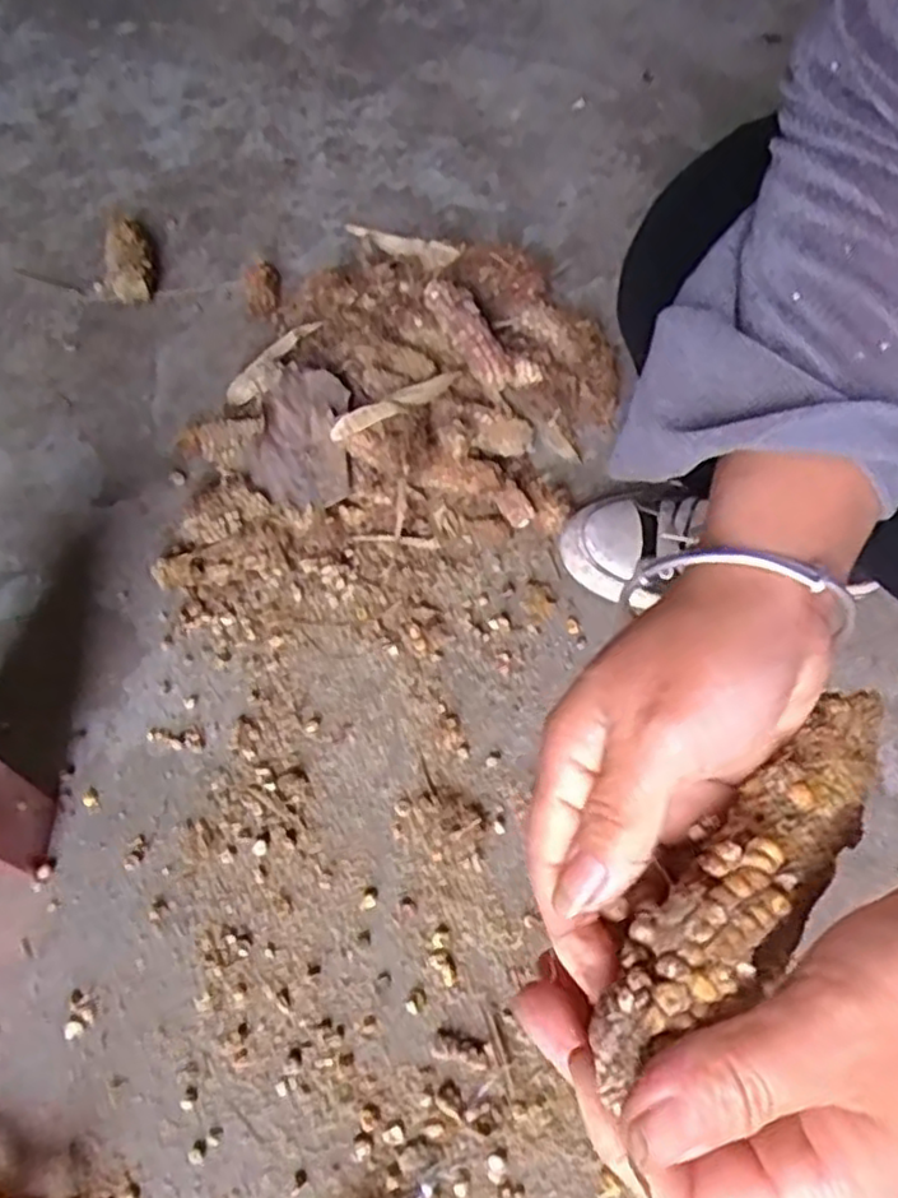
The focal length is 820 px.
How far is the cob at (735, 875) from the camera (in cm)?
21.6
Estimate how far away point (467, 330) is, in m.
0.618
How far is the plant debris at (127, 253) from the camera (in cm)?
72.8
